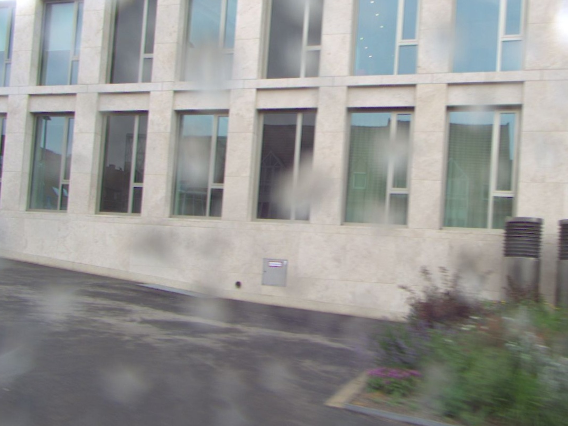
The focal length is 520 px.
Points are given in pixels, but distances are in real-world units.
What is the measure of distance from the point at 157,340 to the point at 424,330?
11540 mm

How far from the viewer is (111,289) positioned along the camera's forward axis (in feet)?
45.7

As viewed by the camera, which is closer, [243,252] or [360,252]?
[360,252]

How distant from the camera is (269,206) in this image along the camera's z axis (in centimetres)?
1548

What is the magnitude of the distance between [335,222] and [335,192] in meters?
0.81

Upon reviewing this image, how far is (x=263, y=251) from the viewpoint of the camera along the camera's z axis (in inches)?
594

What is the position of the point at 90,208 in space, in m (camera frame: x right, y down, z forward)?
(-6.08, -0.10, 17.48)

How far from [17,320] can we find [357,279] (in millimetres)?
8310

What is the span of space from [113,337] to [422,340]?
12577 mm

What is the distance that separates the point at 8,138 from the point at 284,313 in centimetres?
1204

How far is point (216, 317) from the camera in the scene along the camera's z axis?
1067cm

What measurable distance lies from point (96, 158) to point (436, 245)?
36.5 feet

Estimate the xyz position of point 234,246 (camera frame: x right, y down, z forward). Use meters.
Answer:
(-1.41, 0.96, 15.43)

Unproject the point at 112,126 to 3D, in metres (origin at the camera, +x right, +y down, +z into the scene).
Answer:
(-5.43, -2.63, 17.86)

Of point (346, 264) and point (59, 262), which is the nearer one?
point (346, 264)

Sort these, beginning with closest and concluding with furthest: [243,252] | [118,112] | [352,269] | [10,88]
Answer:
[352,269] < [243,252] < [118,112] < [10,88]

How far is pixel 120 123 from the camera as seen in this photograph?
17782 mm

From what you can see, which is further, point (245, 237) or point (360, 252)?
point (245, 237)

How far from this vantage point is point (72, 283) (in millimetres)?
14181

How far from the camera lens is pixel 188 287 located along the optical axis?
51.9ft

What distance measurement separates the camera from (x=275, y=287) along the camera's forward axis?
14.8m

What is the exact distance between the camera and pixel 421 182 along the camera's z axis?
44.9 ft

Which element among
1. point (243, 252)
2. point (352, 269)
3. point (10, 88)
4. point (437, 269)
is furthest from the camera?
point (10, 88)
